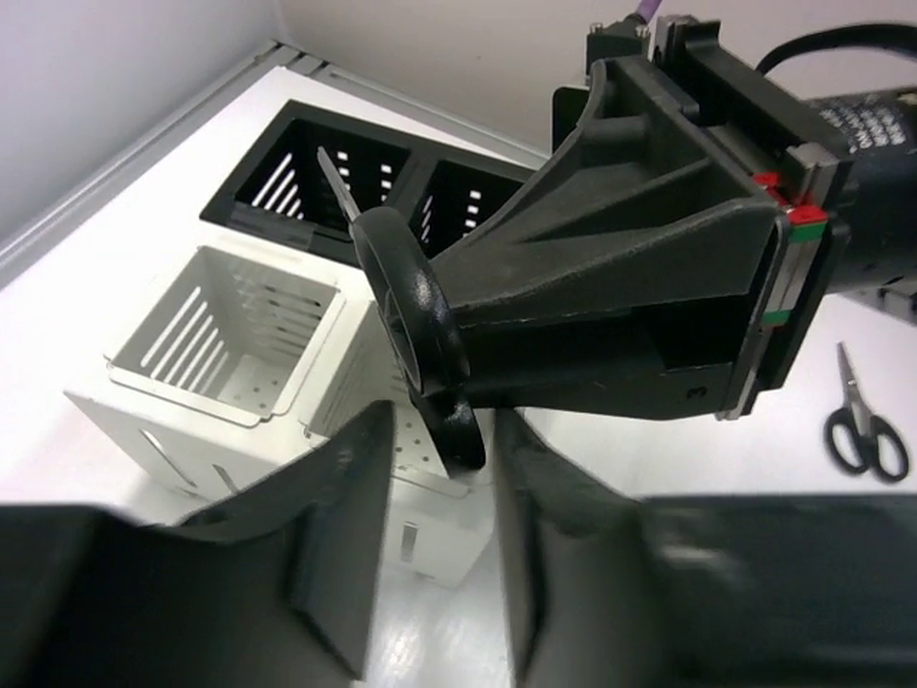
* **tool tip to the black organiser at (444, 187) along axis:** 21.1 centimeters.
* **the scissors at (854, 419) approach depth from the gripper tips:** 14.2 centimeters.
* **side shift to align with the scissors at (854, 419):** 30.1 centimeters to the right.
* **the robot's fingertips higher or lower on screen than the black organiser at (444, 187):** Lower.
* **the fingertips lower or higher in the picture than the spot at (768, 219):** Lower.
